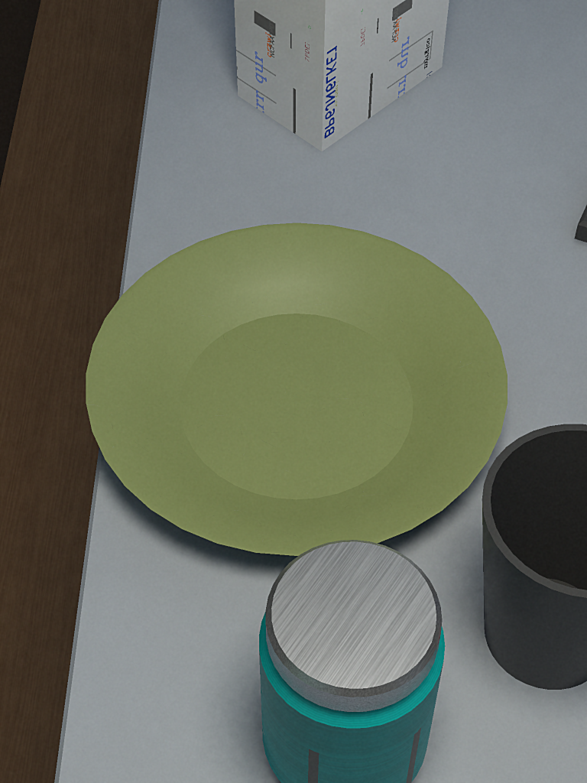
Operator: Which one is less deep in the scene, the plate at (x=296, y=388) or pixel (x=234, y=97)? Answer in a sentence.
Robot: Between the plate at (x=296, y=388) and pixel (x=234, y=97), the one more in the foreground is the plate at (x=296, y=388).
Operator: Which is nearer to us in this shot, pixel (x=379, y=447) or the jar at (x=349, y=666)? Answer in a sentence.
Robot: Between pixel (x=379, y=447) and the jar at (x=349, y=666), the lens is nearest to the jar at (x=349, y=666).
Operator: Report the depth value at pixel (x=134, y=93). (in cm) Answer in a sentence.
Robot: From where the picture was taken, pixel (x=134, y=93) is about 199.3 cm away.
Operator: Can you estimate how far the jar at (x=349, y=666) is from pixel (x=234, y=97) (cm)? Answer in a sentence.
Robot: The direct distance between pixel (x=234, y=97) and the jar at (x=349, y=666) works out to 41.1 cm.
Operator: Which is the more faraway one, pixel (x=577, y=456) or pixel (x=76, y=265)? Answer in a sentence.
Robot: Of the two, pixel (x=577, y=456) and pixel (x=76, y=265), the farther is pixel (x=76, y=265).
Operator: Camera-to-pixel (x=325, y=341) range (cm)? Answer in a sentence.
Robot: Judging by eye, pixel (x=325, y=341) is 65.1 cm from the camera.
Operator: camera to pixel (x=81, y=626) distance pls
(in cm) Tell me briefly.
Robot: In camera coordinates, pixel (x=81, y=626) has a depth of 56.3 cm.
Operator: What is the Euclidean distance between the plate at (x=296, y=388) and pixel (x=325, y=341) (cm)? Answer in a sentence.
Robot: A straight line from the plate at (x=296, y=388) to pixel (x=325, y=341) would be 3.1 cm long.
